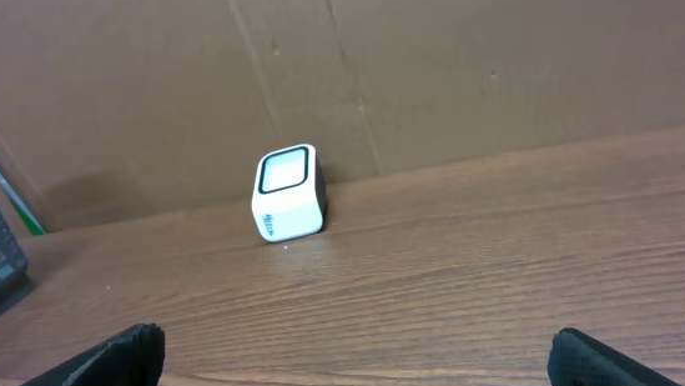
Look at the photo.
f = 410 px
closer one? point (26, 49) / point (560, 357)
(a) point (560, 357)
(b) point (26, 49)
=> a
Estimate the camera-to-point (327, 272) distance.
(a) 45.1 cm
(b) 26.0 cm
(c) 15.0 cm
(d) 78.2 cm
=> a
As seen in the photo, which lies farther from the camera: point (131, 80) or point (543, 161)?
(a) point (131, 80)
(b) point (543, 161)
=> a
